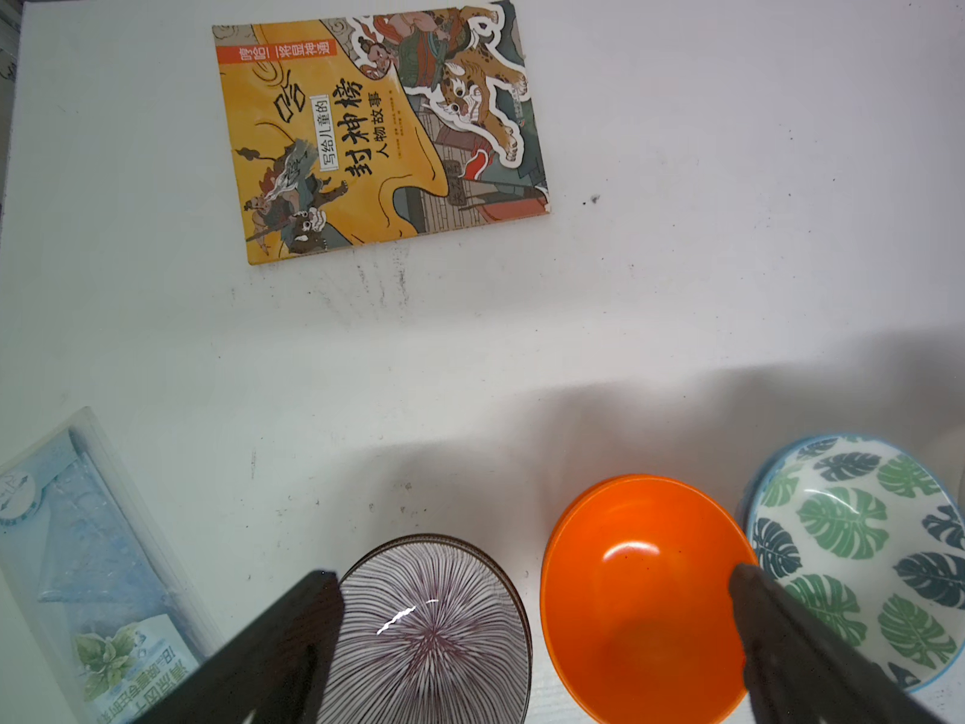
the floral bowl seen at <847, 516> along-axis offset from the gripper tips: 12.5 centimeters
hand lateral shift for the picture book seen at <384, 139>: left: 11.7 centimeters
end effector to the picture book seen at <384, 139> axial: 29.0 centimeters
the floral bowl seen at <847, 516> lateral position vs fingertips: right: 19.7 centimeters
Wrist-cam up/down from the gripper axis toward the picture book seen at <384, 139>: up
